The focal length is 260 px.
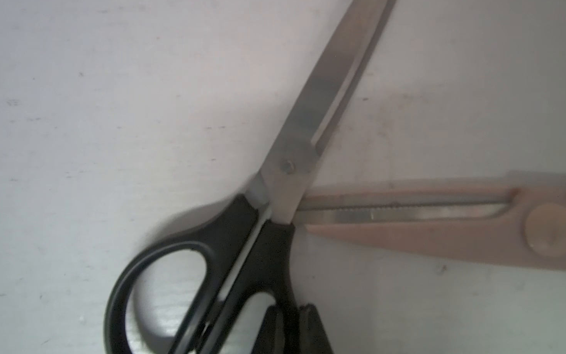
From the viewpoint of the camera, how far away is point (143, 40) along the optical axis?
0.091 m

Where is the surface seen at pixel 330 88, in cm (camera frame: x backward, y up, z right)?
(-8.8, 2.8, 1.6)

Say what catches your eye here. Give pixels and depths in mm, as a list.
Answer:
- pinkish scissors (478, 229): 87 mm

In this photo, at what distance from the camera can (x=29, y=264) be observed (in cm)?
9.8

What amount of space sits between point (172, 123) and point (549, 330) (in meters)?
0.149

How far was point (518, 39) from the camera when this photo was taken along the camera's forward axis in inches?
3.34

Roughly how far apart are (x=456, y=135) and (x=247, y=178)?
0.073m

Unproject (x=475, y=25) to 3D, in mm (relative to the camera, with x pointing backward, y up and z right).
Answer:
(-85, 47, 65)

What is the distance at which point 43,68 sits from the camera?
93mm

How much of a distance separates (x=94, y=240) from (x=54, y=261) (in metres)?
0.018

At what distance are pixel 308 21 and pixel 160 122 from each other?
6.1 centimetres

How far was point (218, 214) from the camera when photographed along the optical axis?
0.091m

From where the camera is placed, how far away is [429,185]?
0.293 ft

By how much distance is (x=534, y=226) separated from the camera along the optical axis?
0.281ft

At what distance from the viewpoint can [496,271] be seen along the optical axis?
91mm
